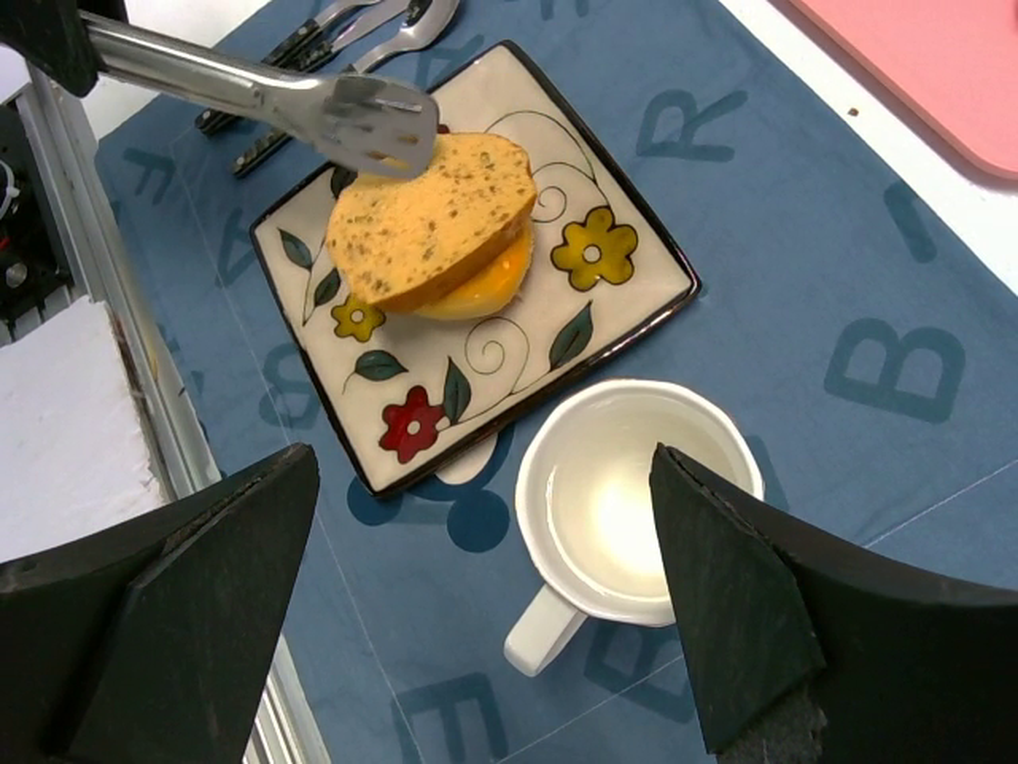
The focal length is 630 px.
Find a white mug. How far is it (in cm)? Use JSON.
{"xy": [584, 513], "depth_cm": 23.7}
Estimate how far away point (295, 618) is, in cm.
35.4
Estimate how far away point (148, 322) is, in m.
0.444
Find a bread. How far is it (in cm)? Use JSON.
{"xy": [404, 239], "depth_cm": 30.9}
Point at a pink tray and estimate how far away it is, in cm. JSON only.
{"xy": [945, 54], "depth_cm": 32.6}
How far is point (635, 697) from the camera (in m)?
0.298
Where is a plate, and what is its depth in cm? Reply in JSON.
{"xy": [415, 389], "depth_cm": 35.7}
